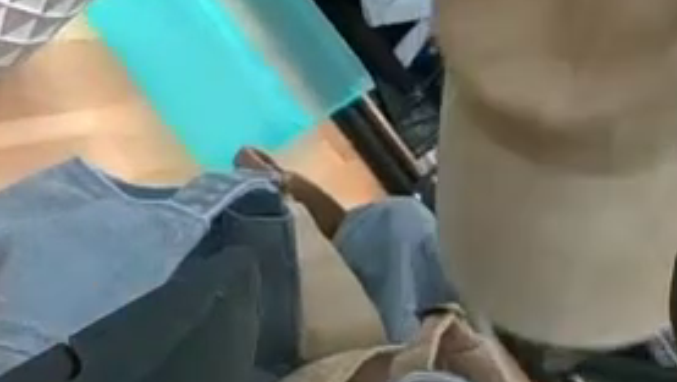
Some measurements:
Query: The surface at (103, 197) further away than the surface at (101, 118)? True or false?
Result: False.
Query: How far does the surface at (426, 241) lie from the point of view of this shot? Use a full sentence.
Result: The scene depth at the surface at (426, 241) is 41.9 cm.
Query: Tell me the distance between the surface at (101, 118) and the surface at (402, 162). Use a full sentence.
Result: The surface at (101, 118) and the surface at (402, 162) sit about 43.2 cm from each other.
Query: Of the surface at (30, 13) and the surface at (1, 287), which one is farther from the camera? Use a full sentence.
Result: Of the surface at (1, 287) and the surface at (30, 13), the more remote from the camera is the surface at (30, 13).
